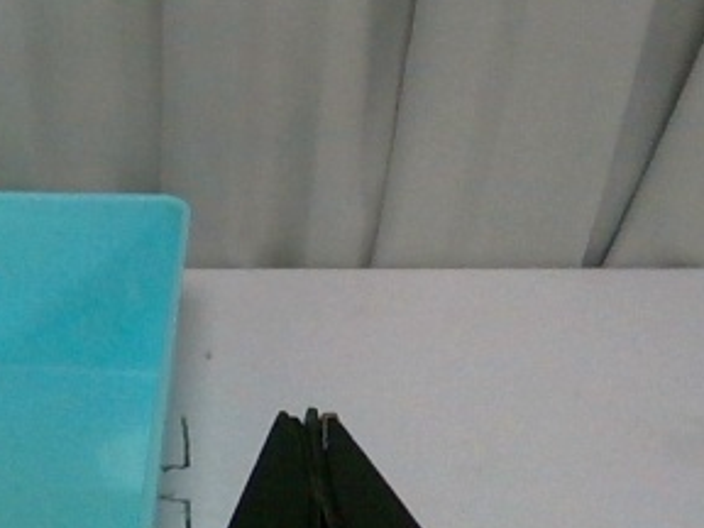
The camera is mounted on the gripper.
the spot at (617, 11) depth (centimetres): 50
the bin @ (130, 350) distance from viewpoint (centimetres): 49
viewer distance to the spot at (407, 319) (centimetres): 57
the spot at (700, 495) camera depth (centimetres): 49
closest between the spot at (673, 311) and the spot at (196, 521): spot at (196, 521)
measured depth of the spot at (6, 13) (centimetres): 46
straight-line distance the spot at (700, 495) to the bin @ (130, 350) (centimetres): 28
